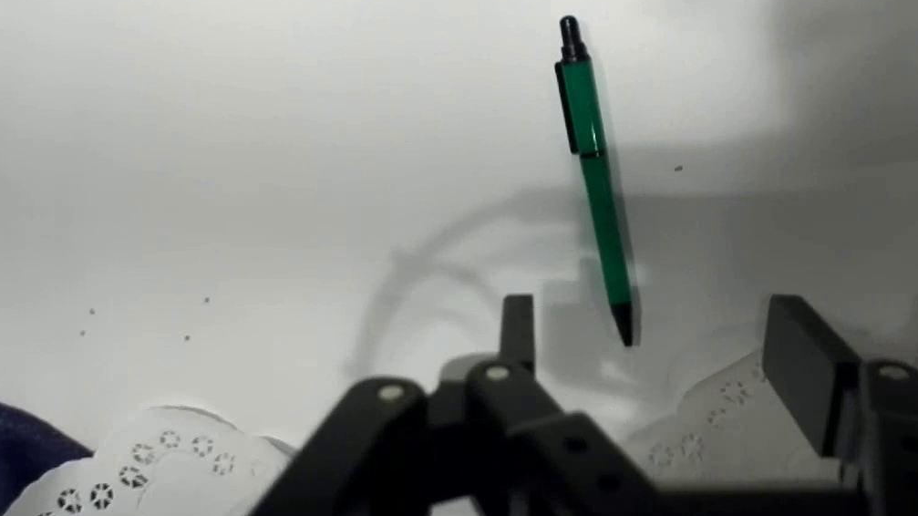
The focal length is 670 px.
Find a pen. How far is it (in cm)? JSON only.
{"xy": [600, 203], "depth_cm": 27.3}
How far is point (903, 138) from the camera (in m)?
0.252
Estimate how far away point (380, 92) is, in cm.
28.1
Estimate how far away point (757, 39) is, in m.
0.250
